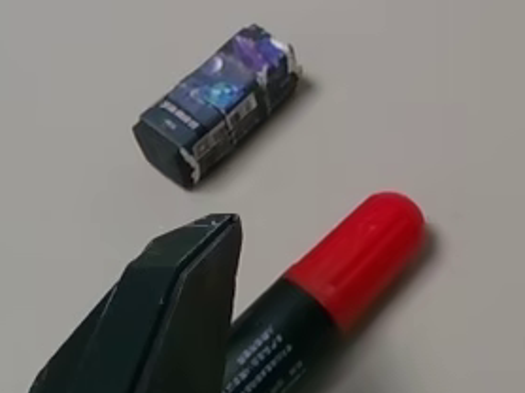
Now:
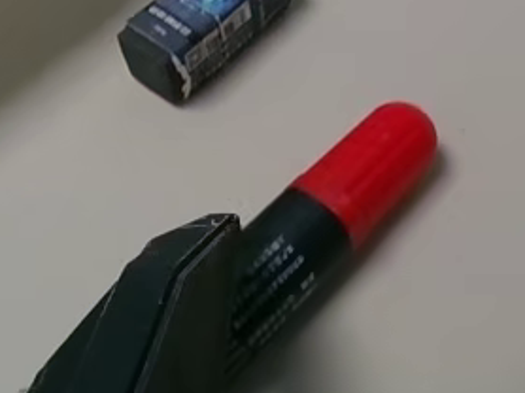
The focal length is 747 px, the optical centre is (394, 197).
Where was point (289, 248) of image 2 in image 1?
[278, 337]
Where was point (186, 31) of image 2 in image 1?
[193, 124]
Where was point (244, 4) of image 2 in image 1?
[249, 96]
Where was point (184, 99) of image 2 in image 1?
[194, 184]
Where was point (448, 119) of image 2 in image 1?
[440, 204]
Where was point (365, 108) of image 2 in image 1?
[356, 199]
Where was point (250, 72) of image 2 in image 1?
[255, 157]
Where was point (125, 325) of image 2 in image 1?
on the gripper
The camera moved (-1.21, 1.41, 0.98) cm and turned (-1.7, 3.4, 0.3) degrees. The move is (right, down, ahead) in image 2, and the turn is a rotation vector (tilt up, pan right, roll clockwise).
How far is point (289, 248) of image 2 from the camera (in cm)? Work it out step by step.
Match in image 1: (278, 337)
Lens distortion: small
With the camera's turn undone = (278, 337) rotated by (1.7, -3.4, -0.3) degrees = (234, 316)
Parallax in y = 316 - 248 = 68 px
Pixels from centre = 316 - 197 = 119 px
Depth = (focal length * move down - pixels from centre * move ahead) / parallax = (747 * 1.41 - 119 * 0.98) / 68 = (1053.27 - 116.62) / 68 = 936.65 / 68 = 13.8 cm
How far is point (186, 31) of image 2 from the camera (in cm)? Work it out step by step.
Match in image 1: (193, 124)
Lens distortion: small
With the camera's turn undone = (193, 124) rotated by (1.7, -3.4, -0.3) degrees = (143, 101)
Parallax in y = 101 - 31 = 70 px
Pixels from centre = 101 - 197 = -96 px
Depth = (focal length * move down - pixels from centre * move ahead) / parallax = (747 * 1.41 - (-96) * 0.98) / 70 = (1053.27 - (-94.08)) / 70 = 1147.35 / 70 = 16.4 cm
